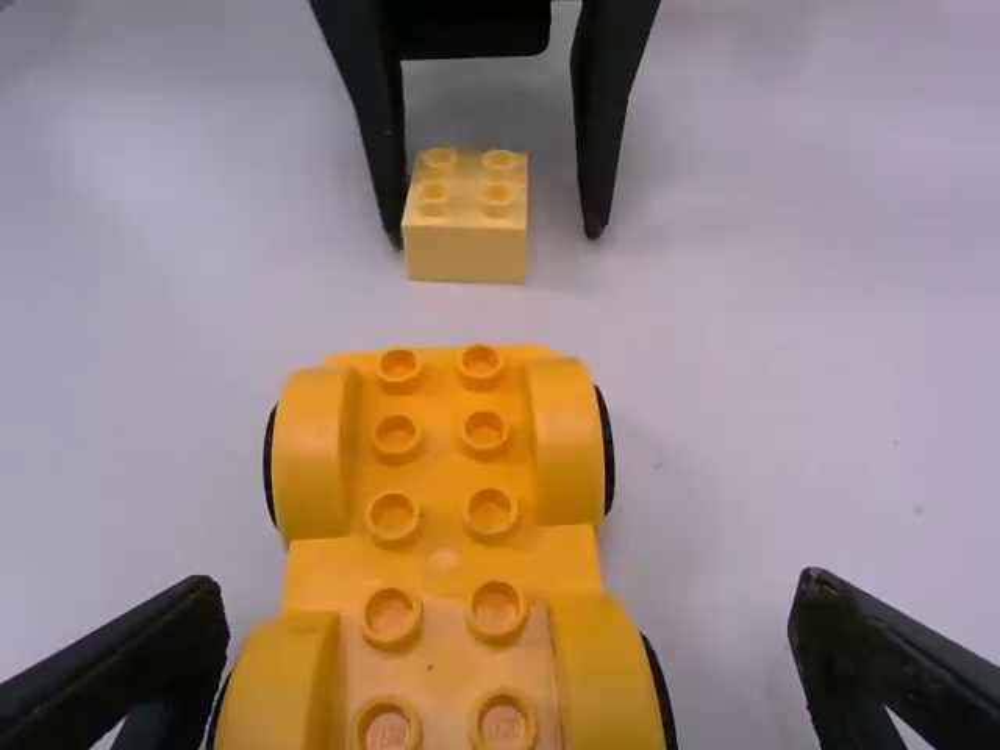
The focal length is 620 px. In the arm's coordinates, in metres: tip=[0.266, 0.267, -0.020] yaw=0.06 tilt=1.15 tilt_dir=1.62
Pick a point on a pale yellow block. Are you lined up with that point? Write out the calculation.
Pale yellow block: at (466, 249)
Going straight down, the gripper lands at: (506, 606)
Error right in the picture ≈ -0.010 m
Error up in the picture ≈ 0.098 m
Picture right, in the arm's axes = (cos(yaw), sin(yaw)) = (cos(0.06), sin(0.06)) = (0.998, 0.060)
Picture up, in the arm's axes = (-sin(yaw), cos(yaw)) = (-0.060, 0.998)
Move = error right × picture right + error up × picture up = -0.010 × (0.998, 0.060) + 0.098 × (-0.060, 0.998) = (-0.016, 0.097) m
New position = tip + move = (0.266, 0.267) + (-0.016, 0.097) = (0.250, 0.364) m
Length of the move = √((-0.016)² + 0.097²) = 0.098 m
Lined up (within 0.02 m)? 0.098 ≥ 0.02, so no
